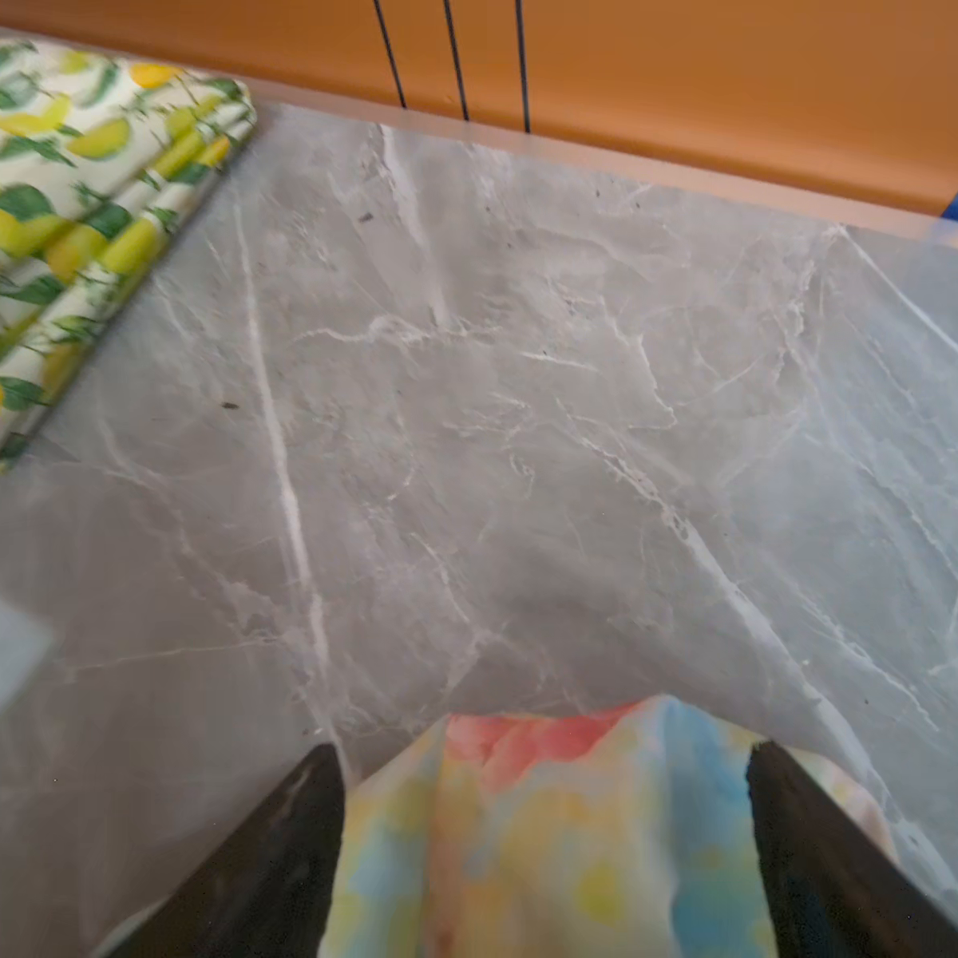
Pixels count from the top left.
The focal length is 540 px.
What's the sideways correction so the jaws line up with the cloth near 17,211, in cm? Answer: 18.5 centimeters to the left.
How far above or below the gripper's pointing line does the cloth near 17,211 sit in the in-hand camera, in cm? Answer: 7.7 centimeters up.
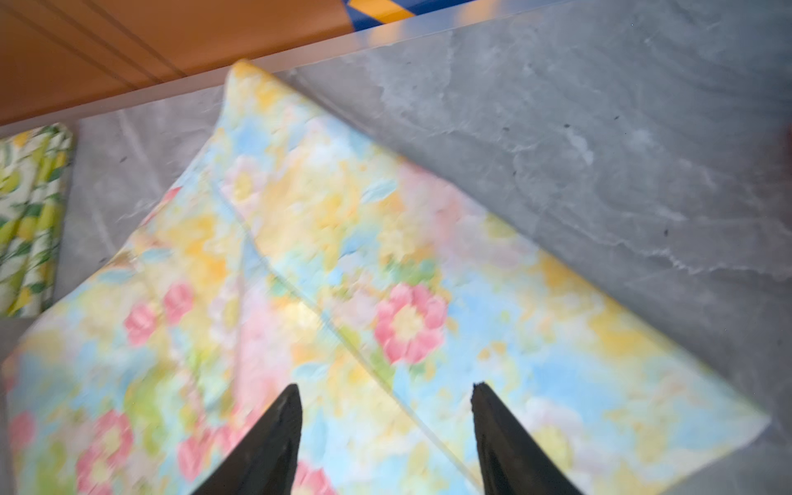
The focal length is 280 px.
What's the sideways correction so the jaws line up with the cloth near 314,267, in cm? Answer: 5.1 centimeters to the left.
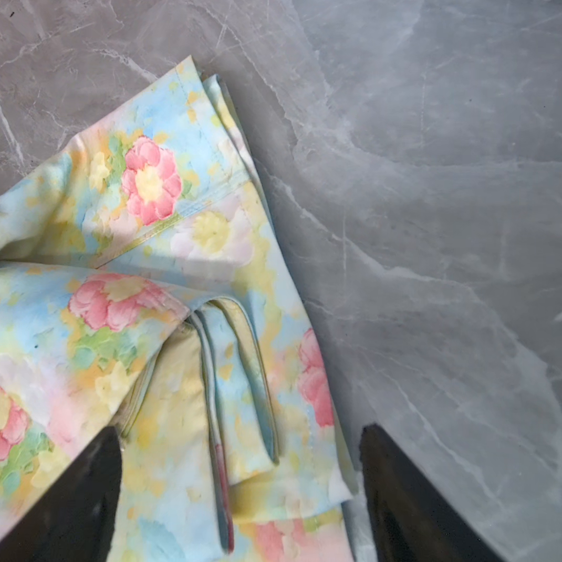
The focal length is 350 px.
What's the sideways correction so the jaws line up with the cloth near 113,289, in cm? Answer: 6.0 centimeters to the left.
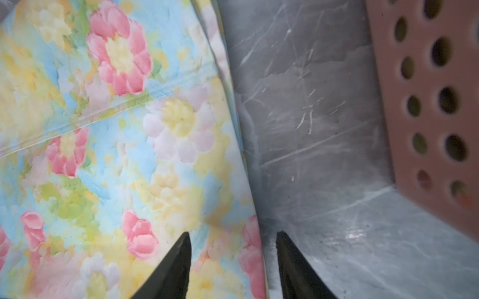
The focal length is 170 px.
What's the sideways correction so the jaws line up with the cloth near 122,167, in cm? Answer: 7.6 centimeters to the left.
